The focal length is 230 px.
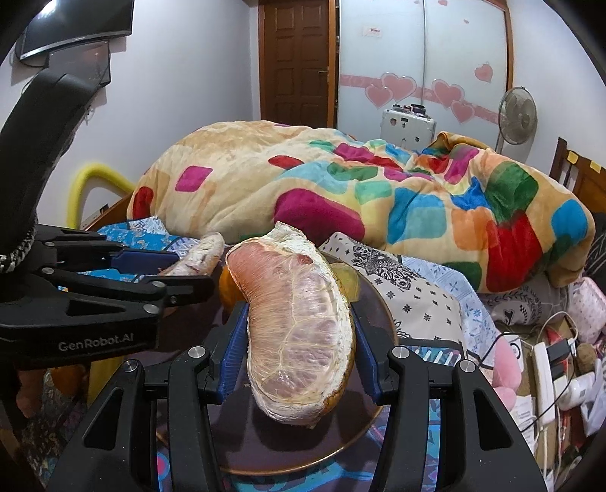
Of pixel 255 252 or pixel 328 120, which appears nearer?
pixel 255 252

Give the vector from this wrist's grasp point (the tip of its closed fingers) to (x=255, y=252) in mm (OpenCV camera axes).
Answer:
(-25, -36, 5)

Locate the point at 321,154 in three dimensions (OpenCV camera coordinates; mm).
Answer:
(76, -289, 660)

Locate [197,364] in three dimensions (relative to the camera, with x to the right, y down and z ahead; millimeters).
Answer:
(-33, 38, 67)

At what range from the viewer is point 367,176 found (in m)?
0.499

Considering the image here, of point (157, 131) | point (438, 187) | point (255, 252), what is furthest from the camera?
point (157, 131)

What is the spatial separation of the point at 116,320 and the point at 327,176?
0.469 meters

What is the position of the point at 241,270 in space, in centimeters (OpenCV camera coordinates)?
(-3.1, 1.1, 12.9)

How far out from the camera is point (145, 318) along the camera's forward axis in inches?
2.81

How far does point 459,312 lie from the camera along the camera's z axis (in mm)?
188

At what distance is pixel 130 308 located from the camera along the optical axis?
73 millimetres

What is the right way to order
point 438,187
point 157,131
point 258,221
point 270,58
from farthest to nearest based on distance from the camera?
point 270,58, point 157,131, point 438,187, point 258,221

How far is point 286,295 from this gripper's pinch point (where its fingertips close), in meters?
0.028

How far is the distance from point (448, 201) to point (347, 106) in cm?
159.3

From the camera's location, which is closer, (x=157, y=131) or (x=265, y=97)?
(x=157, y=131)

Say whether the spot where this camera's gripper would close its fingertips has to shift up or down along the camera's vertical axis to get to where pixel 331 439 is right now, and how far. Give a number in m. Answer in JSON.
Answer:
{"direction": "down", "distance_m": 0.060}

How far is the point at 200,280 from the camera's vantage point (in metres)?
0.135

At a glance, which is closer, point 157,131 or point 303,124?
point 157,131

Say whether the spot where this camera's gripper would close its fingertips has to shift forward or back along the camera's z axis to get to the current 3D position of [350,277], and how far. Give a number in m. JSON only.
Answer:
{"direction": "forward", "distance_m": 0.030}

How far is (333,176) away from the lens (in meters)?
0.503

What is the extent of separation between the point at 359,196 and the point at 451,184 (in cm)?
36.8

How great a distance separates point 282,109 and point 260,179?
230.7cm

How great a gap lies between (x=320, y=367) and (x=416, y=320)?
0.123 meters

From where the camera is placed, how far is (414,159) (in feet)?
2.513

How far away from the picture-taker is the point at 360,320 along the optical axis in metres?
0.096

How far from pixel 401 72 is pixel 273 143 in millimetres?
1442

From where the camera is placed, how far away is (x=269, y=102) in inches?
89.16
